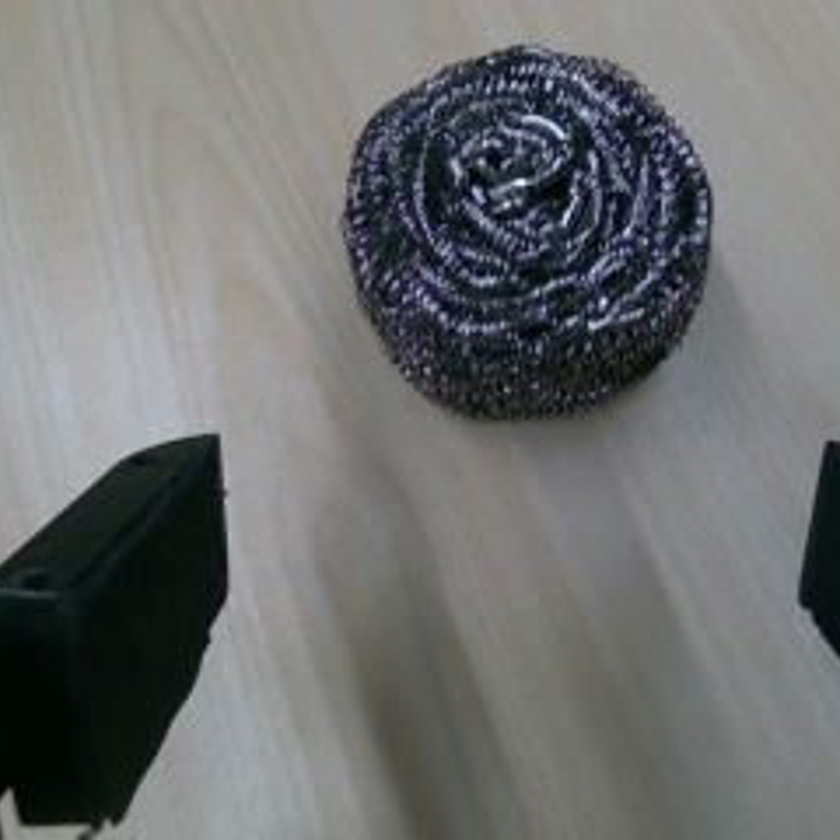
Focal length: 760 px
### check: width of the round steel-wool scourer near 530,208 < 2 cm? True or false?
false

### Depth to the round steel-wool scourer near 530,208, please. In centimeters, please.
11.2 cm

